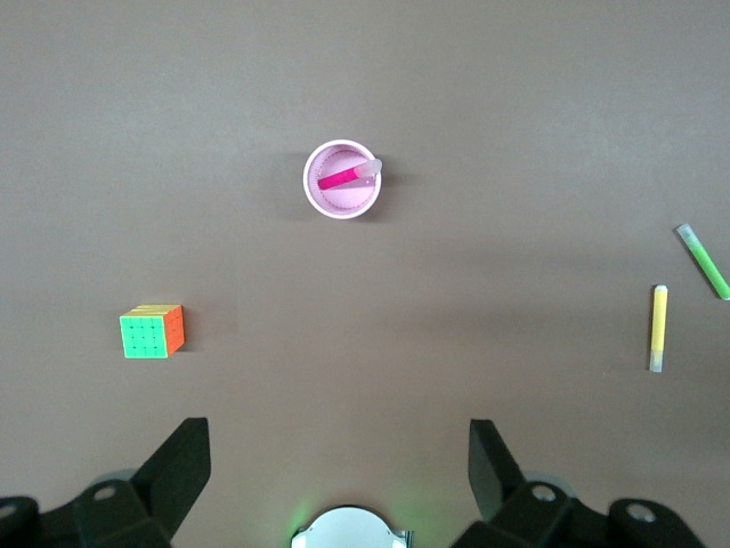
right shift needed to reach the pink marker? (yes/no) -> Yes.
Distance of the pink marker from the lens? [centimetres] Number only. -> 50.2
